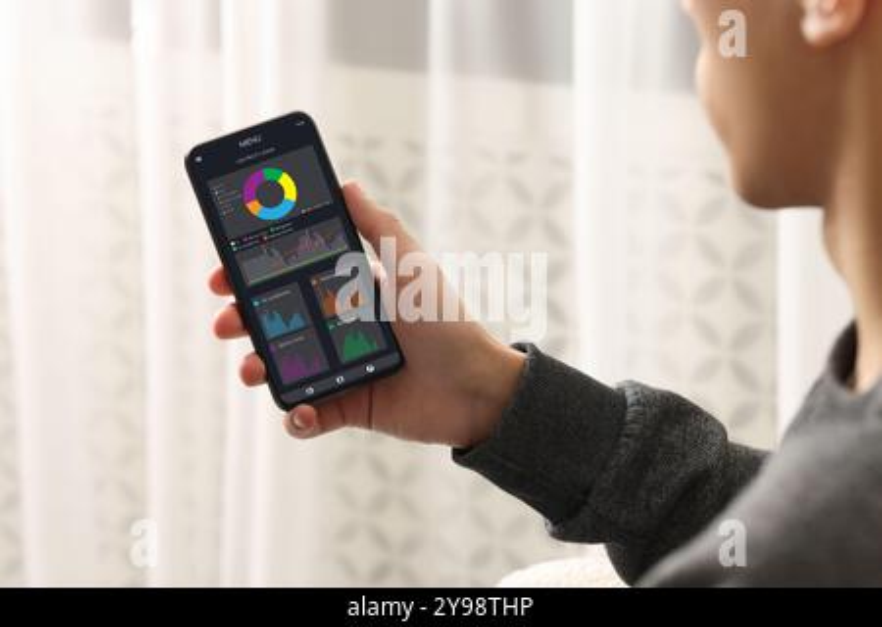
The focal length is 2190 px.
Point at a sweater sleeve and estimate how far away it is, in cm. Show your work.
Location: (610, 463)
Endpoints: (453, 451), (739, 490)
Apparent span = √((739 − 453)² + (490 − 451)²) = 289 px
Real span ≈ 15.0 cm
Depth = focal length × real span / apparent span = 2190 × 15.0 / 289 = 113.7 cm
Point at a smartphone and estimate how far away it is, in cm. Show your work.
Location: (293, 261)
Endpoints: (242, 132), (343, 390)
Apparent span = √((343 − 242)² + (390 − 132)²) = 277 px
Real span ≈ 15.5 cm
Depth = focal length × real span / apparent span = 2190 × 15.5 / 277 = 122.5 cm
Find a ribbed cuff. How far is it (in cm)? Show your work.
Location: (549, 437)
Endpoints: (516, 496), (587, 377)
Apparent span = √((587 − 516)² + (496 − 377)²) = 139 px
Real span ≈ 7.2 cm
Depth = focal length × real span / apparent span = 2190 × 7.2 / 139 = 113.4 cm
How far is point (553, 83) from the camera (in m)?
1.617
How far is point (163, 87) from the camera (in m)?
1.603
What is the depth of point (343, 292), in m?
1.224
